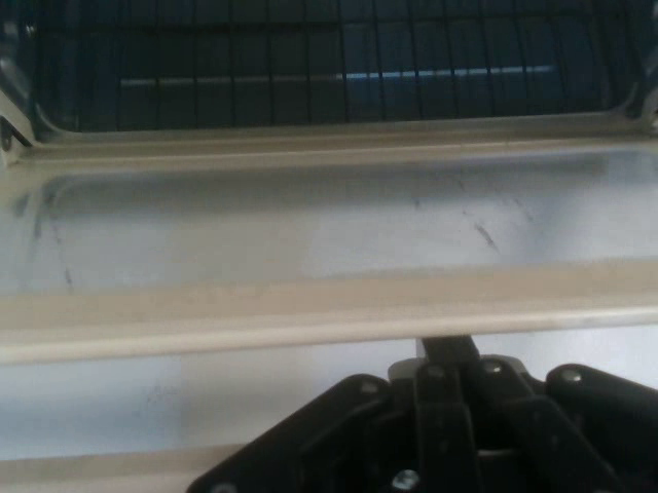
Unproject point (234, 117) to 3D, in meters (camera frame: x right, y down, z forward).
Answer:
(-0.062, -0.084, 0.407)

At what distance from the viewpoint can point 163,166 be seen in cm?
39.7

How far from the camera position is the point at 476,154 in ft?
1.359

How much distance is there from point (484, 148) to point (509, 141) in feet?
0.057

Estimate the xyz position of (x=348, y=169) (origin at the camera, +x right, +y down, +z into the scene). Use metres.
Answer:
(0.012, -0.050, 0.407)

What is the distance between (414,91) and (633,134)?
15.0 cm

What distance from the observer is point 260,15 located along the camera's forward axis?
0.421 metres

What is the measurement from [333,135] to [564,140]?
0.156 m

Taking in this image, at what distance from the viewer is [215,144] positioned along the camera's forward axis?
0.399m

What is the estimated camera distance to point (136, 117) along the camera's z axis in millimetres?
403

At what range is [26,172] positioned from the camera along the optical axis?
1.275 feet

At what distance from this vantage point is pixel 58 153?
1.283 feet

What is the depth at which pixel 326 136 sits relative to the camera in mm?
405

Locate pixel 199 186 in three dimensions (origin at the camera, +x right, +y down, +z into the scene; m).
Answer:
(-0.084, -0.038, 0.402)

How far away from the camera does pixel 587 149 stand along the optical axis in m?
0.421

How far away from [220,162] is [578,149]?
9.36 inches
